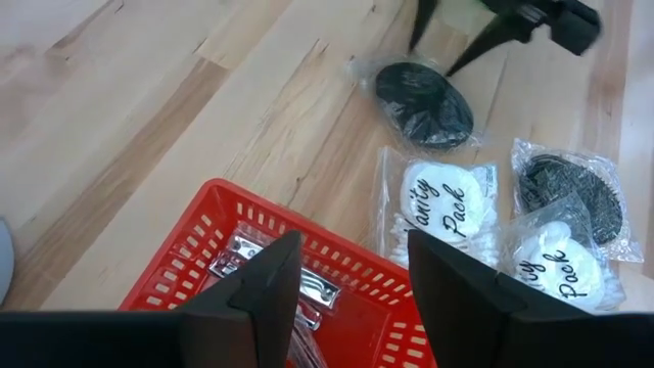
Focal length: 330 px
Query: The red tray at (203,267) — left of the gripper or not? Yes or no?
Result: Yes
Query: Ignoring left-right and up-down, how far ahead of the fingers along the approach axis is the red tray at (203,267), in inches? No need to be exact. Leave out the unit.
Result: 3
